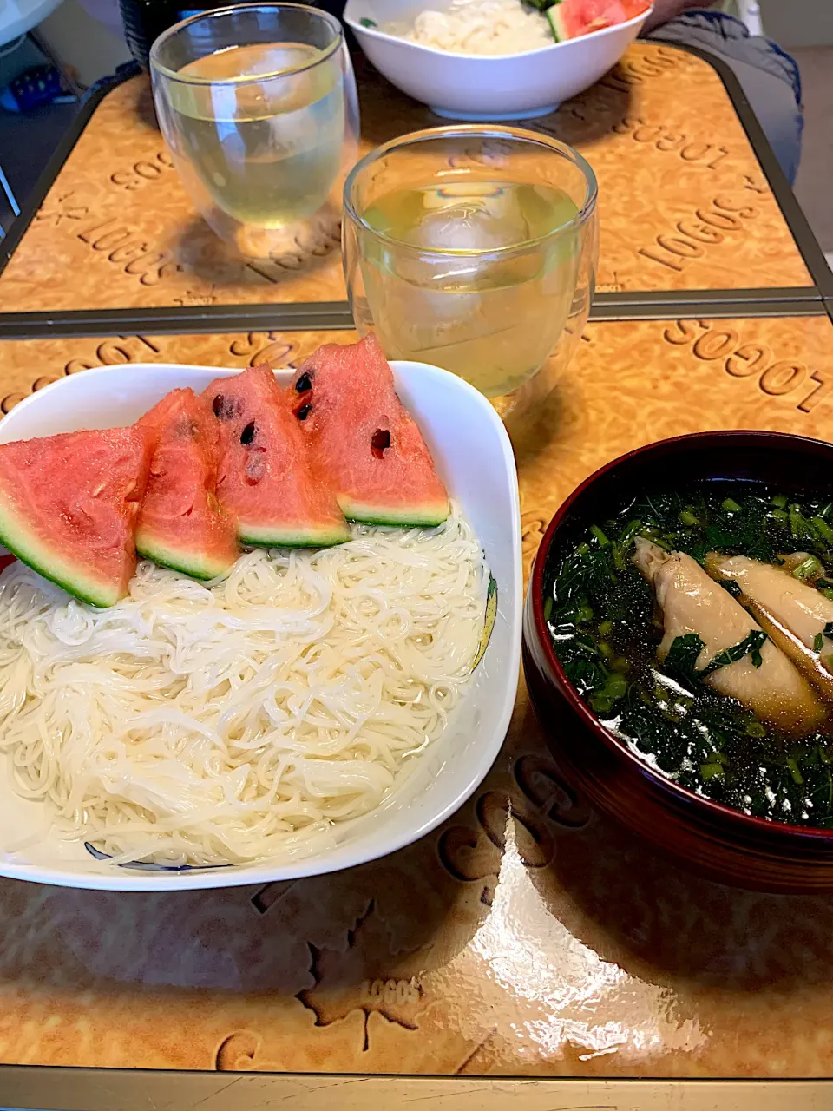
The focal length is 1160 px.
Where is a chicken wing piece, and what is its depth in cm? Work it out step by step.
Position in the image: (724, 632)
Edges: (638, 539), (811, 730)
Apparent size = sqrt((811 - 638)^2 + (730 - 539)^2) = 258 px
Real size ≈ 6.9 cm
Depth = focal length * real size / apparent size = 1160 * 6.9 / 258 = 31.0 cm
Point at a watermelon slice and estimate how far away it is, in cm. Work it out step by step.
Position in the image: (367, 437)
Edges: (320, 348), (413, 523)
Apparent size = sqrt((413 - 320)^2 + (523 - 348)^2) = 198 px
Real size ≈ 6.5 cm
Depth = focal length * real size / apparent size = 1160 * 6.5 / 198 = 38.1 cm
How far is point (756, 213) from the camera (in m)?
0.544
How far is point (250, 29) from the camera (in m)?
0.540
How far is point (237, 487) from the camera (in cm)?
36.8
